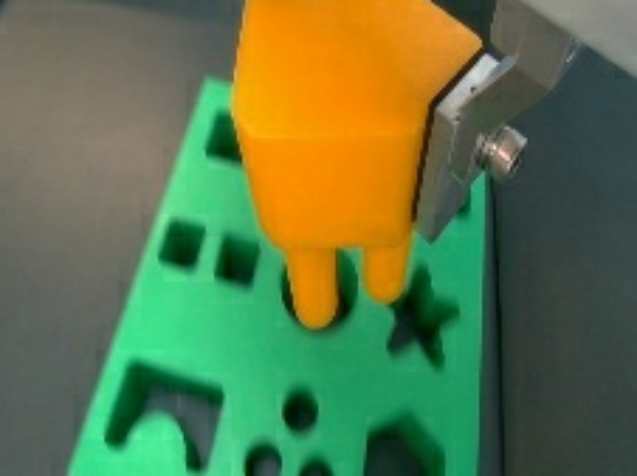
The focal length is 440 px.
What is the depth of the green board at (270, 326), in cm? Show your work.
True size ≈ 22.7 cm
Opposite edges: (137, 280), (477, 399)
Apparent size = sqrt((477 - 137)^2 + (399 - 280)^2) = 360 px
Depth = focal length * true size / apparent size = 440 * 22.7 / 360 = 27.7 cm
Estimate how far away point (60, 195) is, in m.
0.36
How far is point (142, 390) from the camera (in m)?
0.29
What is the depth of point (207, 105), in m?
0.35
